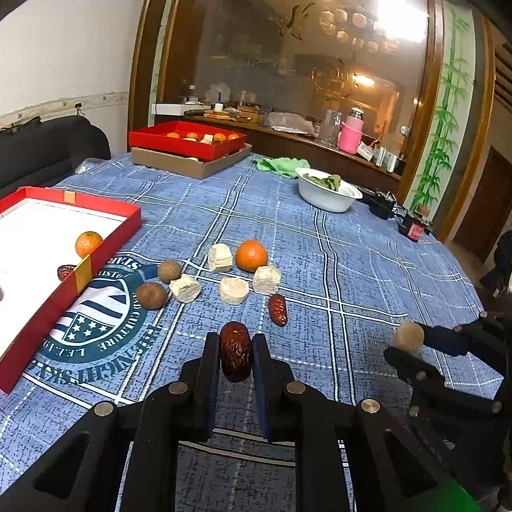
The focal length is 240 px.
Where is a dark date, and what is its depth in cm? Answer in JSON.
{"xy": [236, 351], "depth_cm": 11.1}
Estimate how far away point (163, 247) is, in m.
0.273
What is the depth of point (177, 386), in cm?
8.1
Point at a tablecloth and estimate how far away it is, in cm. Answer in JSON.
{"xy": [327, 252], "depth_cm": 31.7}
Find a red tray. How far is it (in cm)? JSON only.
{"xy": [32, 339], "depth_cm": 13.9}
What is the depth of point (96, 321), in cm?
18.3
